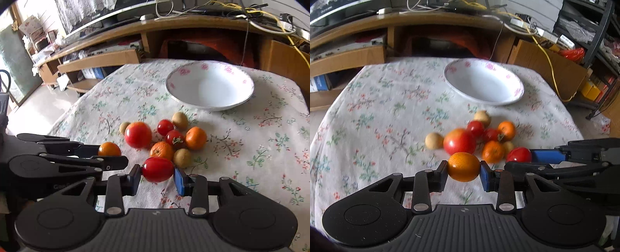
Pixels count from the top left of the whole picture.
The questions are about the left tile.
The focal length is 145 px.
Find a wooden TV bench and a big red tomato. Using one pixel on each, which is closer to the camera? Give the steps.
Wooden TV bench: at (174, 23), depth ≈ 31.8 cm
Big red tomato: at (138, 134), depth ≈ 20.5 cm
Depths: 20.5 < 31.8
Closer to the camera: big red tomato
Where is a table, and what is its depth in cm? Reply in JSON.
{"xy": [262, 135], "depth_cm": 18.5}
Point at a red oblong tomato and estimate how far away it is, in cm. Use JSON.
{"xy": [158, 169], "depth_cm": 12.9}
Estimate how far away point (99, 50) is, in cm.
53.1
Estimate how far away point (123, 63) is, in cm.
47.7
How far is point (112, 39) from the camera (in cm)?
56.5
